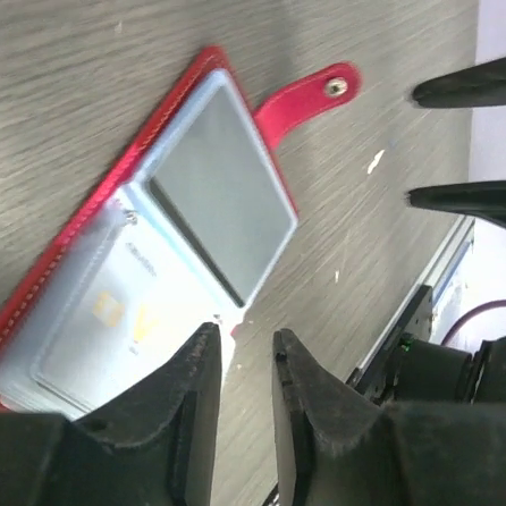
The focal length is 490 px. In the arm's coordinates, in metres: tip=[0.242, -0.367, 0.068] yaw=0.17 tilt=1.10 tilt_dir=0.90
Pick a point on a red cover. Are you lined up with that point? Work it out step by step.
Red cover: pixel (327, 90)
Where the gripper would land if lowered straight down: (152, 312)
Error right in the picture ~ 0.100 m
Error up in the picture ~ 0.082 m
Picture right, in the arm's axes = (cos(yaw), sin(yaw)) = (cos(0.17), sin(0.17)) = (0.986, 0.169)
Picture up, in the arm's axes = (-sin(yaw), cos(yaw)) = (-0.169, 0.986)
Move = error right * picture right + error up * picture up = 0.100 * (0.986, 0.169) + 0.082 * (-0.169, 0.986) = (0.085, 0.098) m
New position = tip + move = (0.242, -0.367) + (0.085, 0.098) = (0.327, -0.269) m
Length of the move = sqrt(0.085**2 + 0.098**2) = 0.130 m
Lined up (within 0.02 m)? 0.130 >= 0.02, so no
